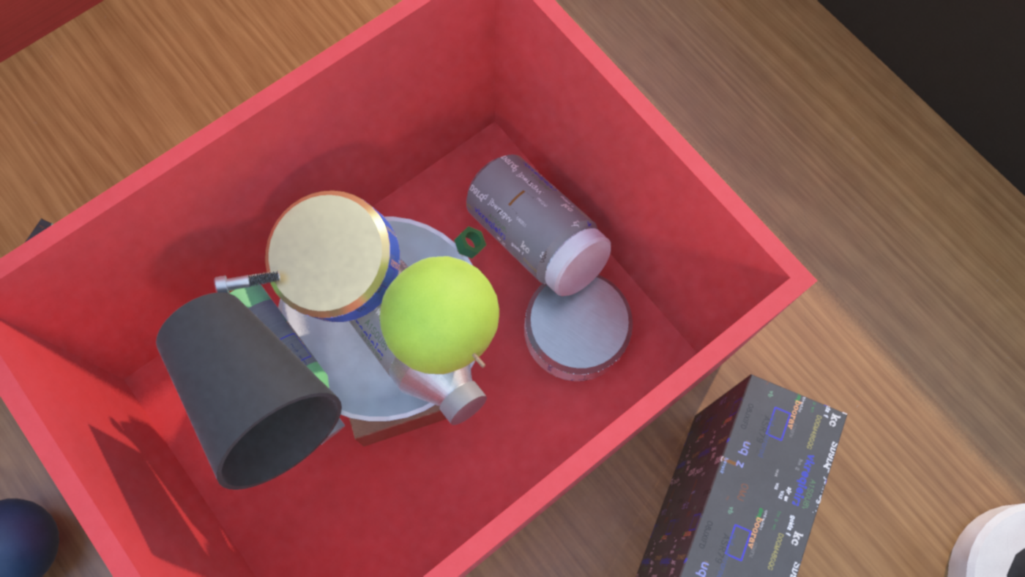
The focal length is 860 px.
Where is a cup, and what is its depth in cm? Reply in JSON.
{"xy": [243, 390], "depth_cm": 47.7}
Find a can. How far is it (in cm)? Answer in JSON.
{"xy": [578, 329], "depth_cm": 67.7}
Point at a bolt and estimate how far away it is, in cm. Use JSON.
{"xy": [244, 281], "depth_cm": 55.3}
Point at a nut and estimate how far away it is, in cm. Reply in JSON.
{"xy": [475, 239], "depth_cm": 64.1}
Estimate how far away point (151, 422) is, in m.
0.680
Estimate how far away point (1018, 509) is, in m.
0.645
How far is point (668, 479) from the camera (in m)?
0.680
